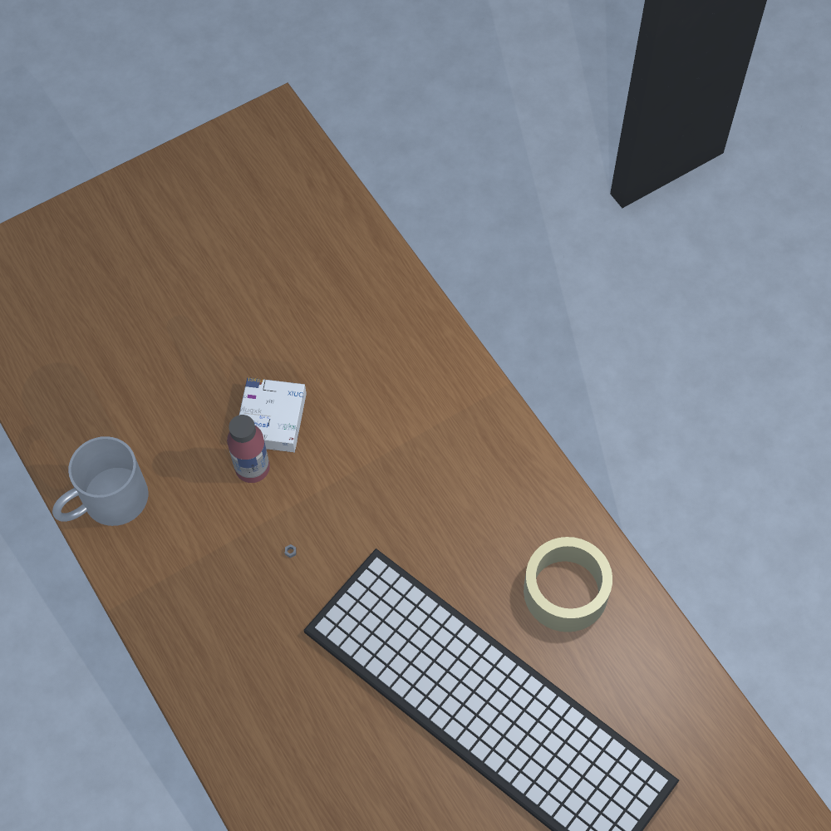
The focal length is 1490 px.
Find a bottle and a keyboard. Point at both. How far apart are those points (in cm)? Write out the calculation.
Bottle: at (248, 449), depth ≈ 173.8 cm
Keyboard: at (488, 704), depth ≈ 167.1 cm
Gap in the image plane ≈ 39.7 cm
Depth gap = 173.8 - 167.1 = 6.7 cm
Total distance = sqrt(gap in the image plane^2 + depth gap^2) = sqrt(39.7^2 + 6.7^2) = 40.3 cm
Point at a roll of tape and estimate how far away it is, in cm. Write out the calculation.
Location: (580, 557)
Edges: (556, 630), (578, 538)
Size in the image = sqrt((578 - 556)^2 + (630 - 538)^2) = 95 px
True size ≈ 10.9 cm
Depth = focal length * true size / size in the image = 1490 * 10.9 / 95 = 171.0 cm
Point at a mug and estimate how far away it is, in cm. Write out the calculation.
Location: (103, 477)
Edges: (98, 522), (105, 436)
Size in the image = sqrt((105 - 98)^2 + (522 - 436)^2) = 86 px
True size ≈ 10.4 cm
Depth = focal length * true size / size in the image = 1490 * 10.4 / 86 = 180.2 cm
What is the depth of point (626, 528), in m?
2.78
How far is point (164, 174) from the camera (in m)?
2.02
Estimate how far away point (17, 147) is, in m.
3.19
